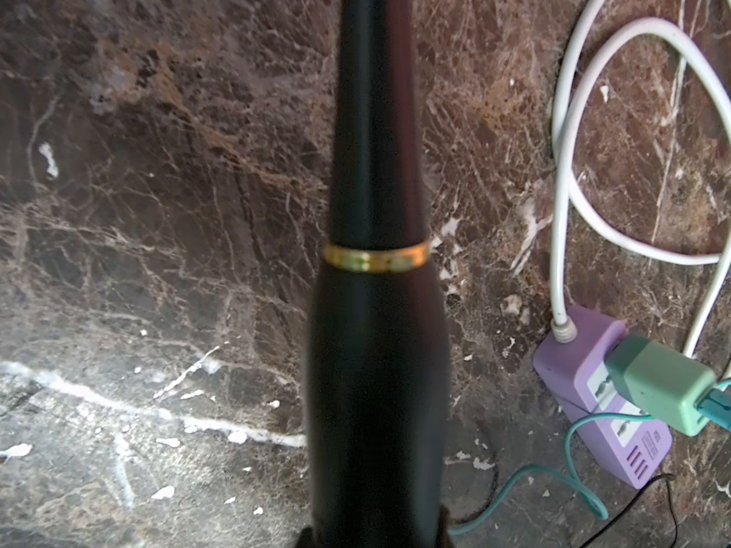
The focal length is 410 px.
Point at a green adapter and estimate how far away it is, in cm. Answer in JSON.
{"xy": [667, 382], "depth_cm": 21.8}
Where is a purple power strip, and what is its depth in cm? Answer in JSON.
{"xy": [626, 445], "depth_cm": 29.2}
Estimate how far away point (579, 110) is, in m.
0.21
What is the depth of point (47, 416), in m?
0.15
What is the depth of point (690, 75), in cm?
26.0
